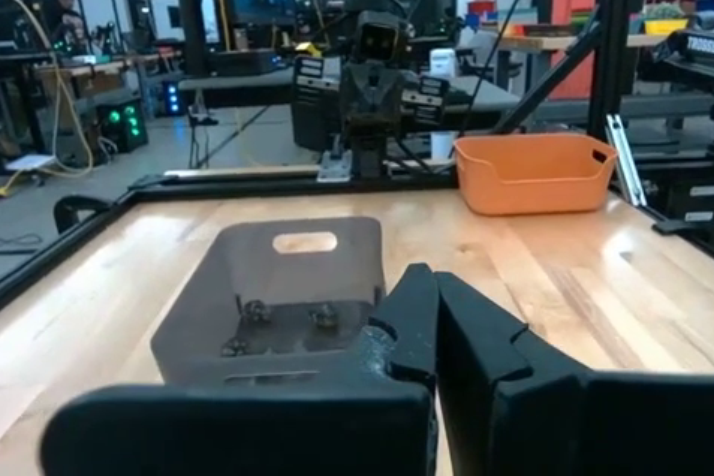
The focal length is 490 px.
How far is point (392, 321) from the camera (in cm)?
7.7
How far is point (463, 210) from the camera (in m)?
0.680
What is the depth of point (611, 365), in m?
0.359
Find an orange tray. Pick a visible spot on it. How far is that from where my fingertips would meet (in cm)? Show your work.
Where the fingertips would meet: at (429, 297), depth: about 11.0 cm
Orange tray: at (568, 159), depth: about 74.1 cm
Forward = object depth - fingertip depth = 74.1 - 11.0 = 63.1 cm
Right of the fingertips: about 27.1 cm
Down from the fingertips: about -10.0 cm
Total distance = sqrt(forward^2 + right^2 + down^2) = sqrt(63.1^2 + 27.1^2 + (-10.0)^2) = 69.4 cm
